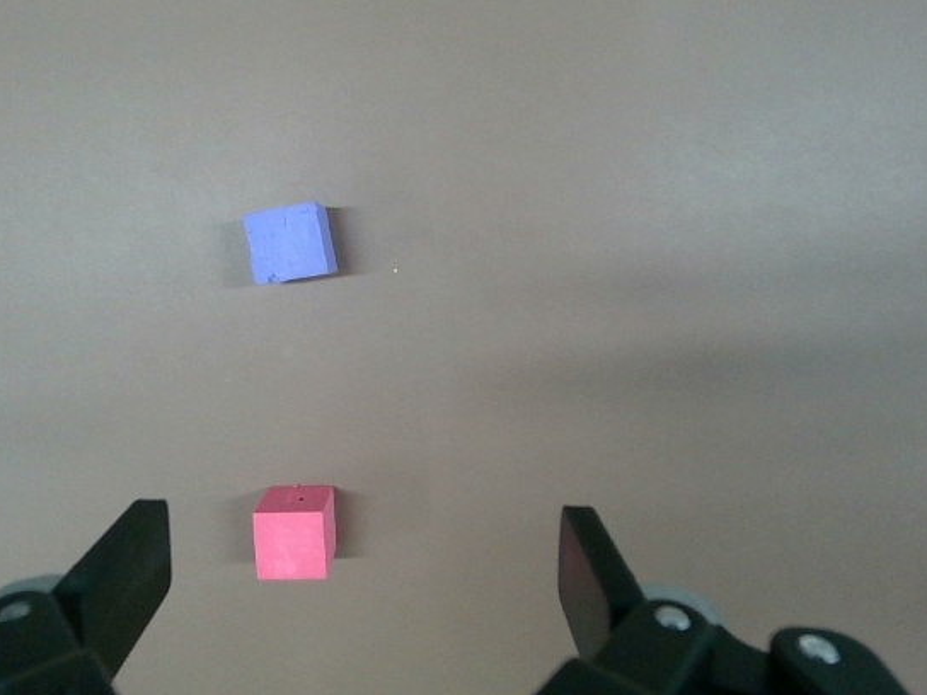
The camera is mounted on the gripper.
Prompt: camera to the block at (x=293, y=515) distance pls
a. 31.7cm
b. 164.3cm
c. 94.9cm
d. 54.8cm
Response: d.

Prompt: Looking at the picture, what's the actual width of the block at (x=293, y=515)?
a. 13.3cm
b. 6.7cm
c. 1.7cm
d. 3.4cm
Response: b.

